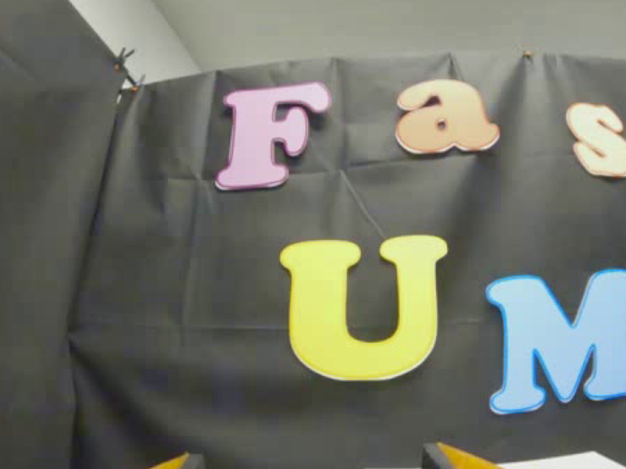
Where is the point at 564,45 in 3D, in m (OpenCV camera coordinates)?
(1.605, -1.396, 2.274)

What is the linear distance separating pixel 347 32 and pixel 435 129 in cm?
189.7

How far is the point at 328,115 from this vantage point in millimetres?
1150

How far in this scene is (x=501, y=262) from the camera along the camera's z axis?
89.8cm

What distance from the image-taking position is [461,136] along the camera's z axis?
1.05 m

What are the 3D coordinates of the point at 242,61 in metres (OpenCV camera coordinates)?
(-0.498, -1.408, 2.931)

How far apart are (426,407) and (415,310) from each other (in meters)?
0.23

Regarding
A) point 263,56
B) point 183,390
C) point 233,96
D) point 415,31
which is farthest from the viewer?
point 263,56

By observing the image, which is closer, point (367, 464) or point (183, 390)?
point (367, 464)

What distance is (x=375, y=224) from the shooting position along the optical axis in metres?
0.98

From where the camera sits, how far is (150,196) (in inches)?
43.09

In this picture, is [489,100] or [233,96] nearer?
[489,100]

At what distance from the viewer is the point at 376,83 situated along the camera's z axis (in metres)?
1.18

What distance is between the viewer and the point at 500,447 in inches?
29.01

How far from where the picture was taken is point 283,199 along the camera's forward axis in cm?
105.2

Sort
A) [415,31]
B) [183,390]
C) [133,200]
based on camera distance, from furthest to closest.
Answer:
1. [415,31]
2. [133,200]
3. [183,390]

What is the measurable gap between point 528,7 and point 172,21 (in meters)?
2.25

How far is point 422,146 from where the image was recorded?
3.465 feet

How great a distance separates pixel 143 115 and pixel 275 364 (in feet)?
2.99

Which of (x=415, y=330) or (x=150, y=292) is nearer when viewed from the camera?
(x=415, y=330)

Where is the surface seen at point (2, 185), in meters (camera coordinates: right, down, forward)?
(-0.652, -0.127, 0.765)

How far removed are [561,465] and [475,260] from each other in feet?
1.69

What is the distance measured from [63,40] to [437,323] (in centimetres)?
125.2
